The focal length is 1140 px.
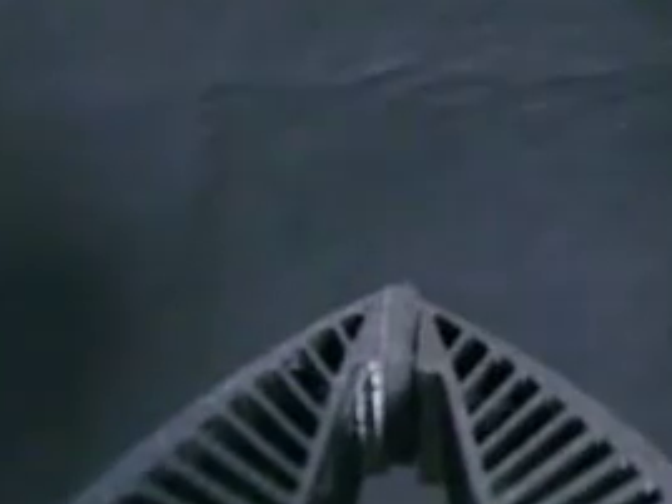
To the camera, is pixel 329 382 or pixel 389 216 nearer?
pixel 329 382

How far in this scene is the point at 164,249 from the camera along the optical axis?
0.278 meters

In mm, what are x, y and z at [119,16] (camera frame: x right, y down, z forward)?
(-55, -60, 297)

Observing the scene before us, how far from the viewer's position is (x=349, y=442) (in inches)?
4.55

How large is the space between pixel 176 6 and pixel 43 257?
0.230 feet

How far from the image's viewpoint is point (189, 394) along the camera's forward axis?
0.875ft

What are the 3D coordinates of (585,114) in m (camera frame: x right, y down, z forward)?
(0.058, -0.032, 0.262)

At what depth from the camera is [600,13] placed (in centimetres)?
26.8

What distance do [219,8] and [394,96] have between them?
2.06 inches

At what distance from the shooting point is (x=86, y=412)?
0.271 meters

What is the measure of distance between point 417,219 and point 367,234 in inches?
0.48

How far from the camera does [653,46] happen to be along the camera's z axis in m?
0.263

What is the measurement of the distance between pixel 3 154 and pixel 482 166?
0.119 m

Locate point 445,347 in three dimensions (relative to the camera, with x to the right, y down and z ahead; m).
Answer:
(0.011, 0.010, 0.120)

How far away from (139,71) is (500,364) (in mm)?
195

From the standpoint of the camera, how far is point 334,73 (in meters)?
0.279

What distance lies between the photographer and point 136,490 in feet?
0.326

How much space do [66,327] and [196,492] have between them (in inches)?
7.23

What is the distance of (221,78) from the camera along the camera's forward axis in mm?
286

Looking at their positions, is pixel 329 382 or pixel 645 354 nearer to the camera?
pixel 329 382

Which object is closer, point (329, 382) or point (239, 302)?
point (329, 382)
